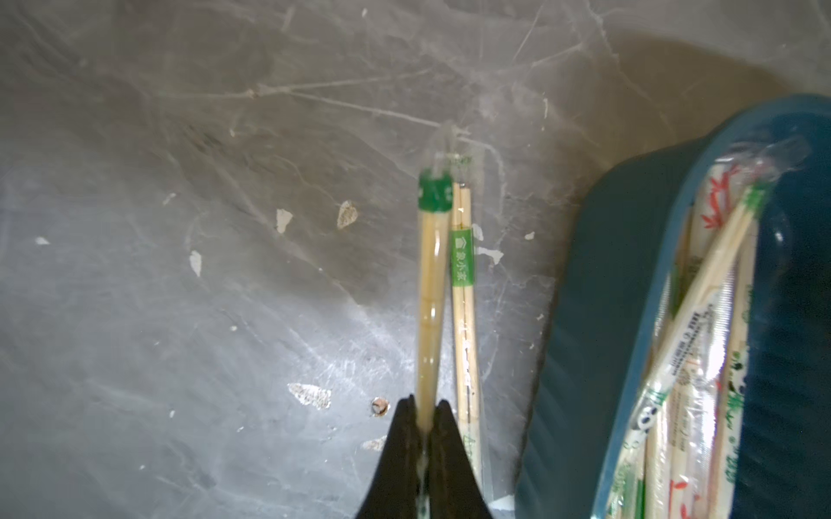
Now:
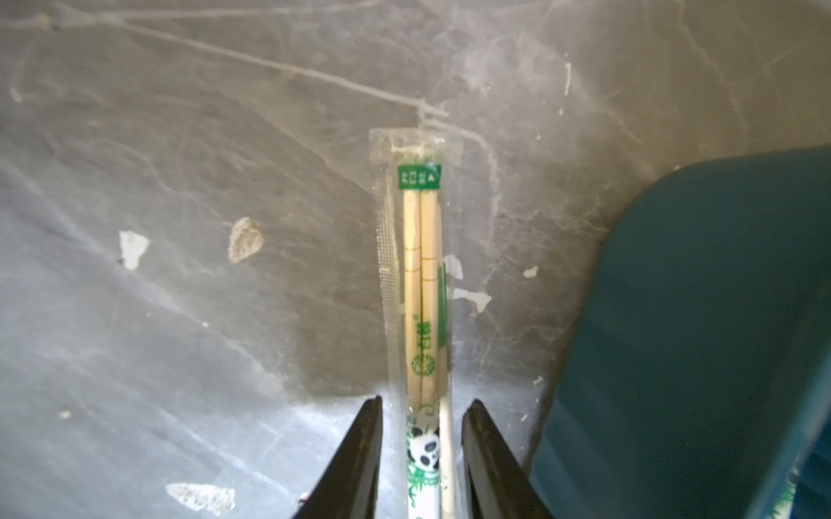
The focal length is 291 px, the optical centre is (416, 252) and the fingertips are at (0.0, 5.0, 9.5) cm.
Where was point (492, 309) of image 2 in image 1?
[504, 262]
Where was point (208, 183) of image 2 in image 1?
[328, 179]
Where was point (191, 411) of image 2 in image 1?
[307, 329]
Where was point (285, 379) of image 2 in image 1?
[367, 309]
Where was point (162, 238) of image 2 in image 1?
[300, 213]
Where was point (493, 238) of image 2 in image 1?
[502, 212]
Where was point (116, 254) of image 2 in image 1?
[273, 223]
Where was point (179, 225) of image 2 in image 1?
[310, 205]
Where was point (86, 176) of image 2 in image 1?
[262, 177]
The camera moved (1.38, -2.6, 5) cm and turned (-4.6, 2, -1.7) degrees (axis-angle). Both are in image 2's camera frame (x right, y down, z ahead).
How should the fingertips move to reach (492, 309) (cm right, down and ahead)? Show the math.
In image 1: (504, 262)
Lens distortion: small
With the camera's turn undone = (504, 262) rotated by (4.6, -2, 1.7) degrees = (493, 241)
Shift in y = 241 - 309 = -68 px
Pixels from centre = 241 - 252 = -11 px
Depth = (focal length · move down - pixels from centre · move ahead) / shift = (291 · (-2.6) - (-11) · 5) / (-68) = (-756.6 - (-55)) / (-68) = -701.6 / (-68) = 10.3 cm
Right of the camera = (x - centre x) · depth / focal length = (492 - 416) · 10.3 / 291 = 2.7 cm
Down from the camera = (y - centre y) · depth / focal length = (309 - 252) · 10.3 / 291 = 2.0 cm
Offset = (right, down, depth) - fingertips = (2.7, 2.0, 10.3) - (0.0, 5.0, 9.5) = (2.7, -3.0, 0.8) cm
Would closing now pinch that exact spot? no
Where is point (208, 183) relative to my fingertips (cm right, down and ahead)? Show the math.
In image 1: (328, 179)
Lens distortion: small
With the camera's turn undone = (328, 179) rotated by (4.6, -2, 1.7) degrees = (317, 150)
Shift in x = 317 - 208 = 109 px
Pixels from centre = 317 - 416 = -99 px
Depth = (focal length · move right - pixels from centre · move ahead) / shift = (291 · 1.38 - (-99) · 5) / 109 = (401.58 - (-495)) / 109 = 896.58 / 109 = 8.2 cm
Right of the camera ≈ -5.9 cm
Down from the camera ≈ -1.8 cm
Offset = (right, down, depth) - fingertips = (-5.9, -1.8, 8.2) - (0.0, 5.0, 9.5) = (-5.9, -6.8, -1.3) cm
Would closing now pinch that exact spot? no
